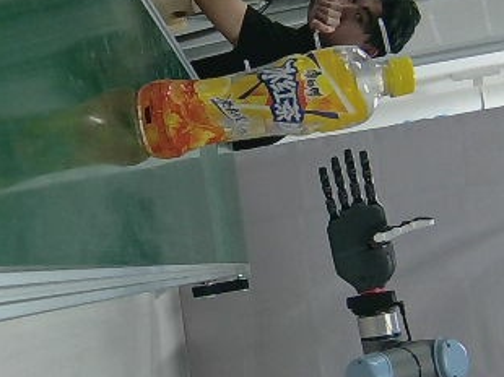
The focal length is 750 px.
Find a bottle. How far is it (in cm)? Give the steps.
Pixel: (321, 91)
Edges: (270, 63), (282, 134)
Span in pixels = √((282 - 270)² + (134 - 63)²) = 72 px
Physical span ≈ 5.9 cm
Distance from the camera = focal length · physical span / span in pixels = 750 · 5.9 / 72 = 61.5 cm
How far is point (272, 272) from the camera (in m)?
1.756
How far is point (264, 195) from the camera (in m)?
1.772
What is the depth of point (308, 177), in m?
1.758
